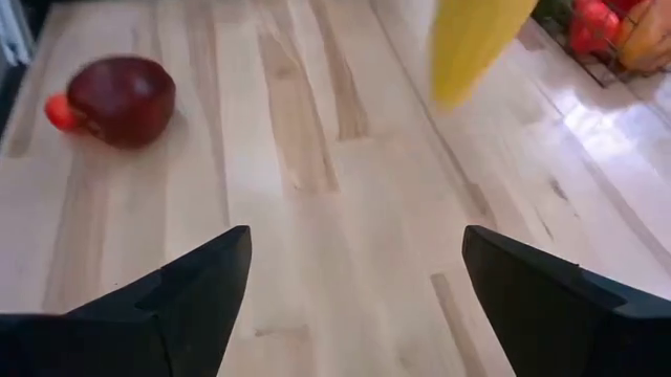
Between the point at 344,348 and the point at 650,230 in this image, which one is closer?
the point at 344,348

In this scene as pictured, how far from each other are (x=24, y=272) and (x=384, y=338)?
0.25 metres

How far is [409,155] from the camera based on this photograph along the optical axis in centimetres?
29.0

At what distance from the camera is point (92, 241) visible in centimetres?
24.5

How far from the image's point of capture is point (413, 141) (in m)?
0.30

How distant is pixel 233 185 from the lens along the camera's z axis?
0.27 meters

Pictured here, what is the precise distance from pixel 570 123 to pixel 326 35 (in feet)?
0.86

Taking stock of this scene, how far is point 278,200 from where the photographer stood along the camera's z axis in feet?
0.87

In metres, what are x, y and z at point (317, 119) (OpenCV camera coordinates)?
(-0.015, -0.061, 0.311)

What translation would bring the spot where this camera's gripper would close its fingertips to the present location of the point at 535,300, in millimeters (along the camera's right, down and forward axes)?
(34, 7, -34)

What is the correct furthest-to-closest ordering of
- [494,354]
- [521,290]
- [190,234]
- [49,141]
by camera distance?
1. [49,141]
2. [190,234]
3. [494,354]
4. [521,290]

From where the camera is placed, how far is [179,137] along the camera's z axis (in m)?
0.30

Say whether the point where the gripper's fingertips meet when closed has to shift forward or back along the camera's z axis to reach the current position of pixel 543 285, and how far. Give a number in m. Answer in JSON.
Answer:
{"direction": "back", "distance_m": 0.037}

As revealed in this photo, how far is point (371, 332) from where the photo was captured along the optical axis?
0.704 feet

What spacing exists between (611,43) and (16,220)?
55.0cm

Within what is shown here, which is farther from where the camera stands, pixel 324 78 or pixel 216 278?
pixel 324 78

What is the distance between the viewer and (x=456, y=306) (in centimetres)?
22.4

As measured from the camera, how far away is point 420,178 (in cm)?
27.8

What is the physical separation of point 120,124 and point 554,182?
0.35 m

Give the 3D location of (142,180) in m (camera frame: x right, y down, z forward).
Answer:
(-0.155, -0.005, 0.274)

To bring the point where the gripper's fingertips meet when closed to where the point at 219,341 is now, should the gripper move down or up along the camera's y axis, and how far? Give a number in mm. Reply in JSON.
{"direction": "down", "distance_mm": 20}

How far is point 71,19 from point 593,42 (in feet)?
1.89

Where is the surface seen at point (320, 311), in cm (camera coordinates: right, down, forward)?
(-0.9, 8.1, 22.1)

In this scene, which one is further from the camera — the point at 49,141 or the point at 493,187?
the point at 49,141

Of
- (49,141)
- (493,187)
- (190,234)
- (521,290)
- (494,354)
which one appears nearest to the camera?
(521,290)

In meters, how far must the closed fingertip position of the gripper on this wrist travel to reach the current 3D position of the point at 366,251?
0.14

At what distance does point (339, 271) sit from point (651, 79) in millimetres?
380
